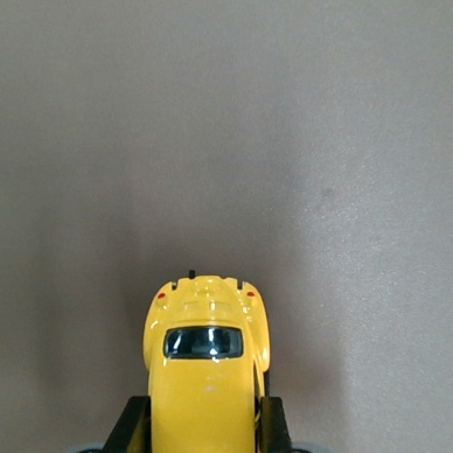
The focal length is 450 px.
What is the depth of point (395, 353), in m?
0.18
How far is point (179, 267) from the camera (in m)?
0.18
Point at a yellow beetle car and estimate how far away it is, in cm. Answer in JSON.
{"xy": [207, 339], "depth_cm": 15.2}
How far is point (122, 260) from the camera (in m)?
0.18
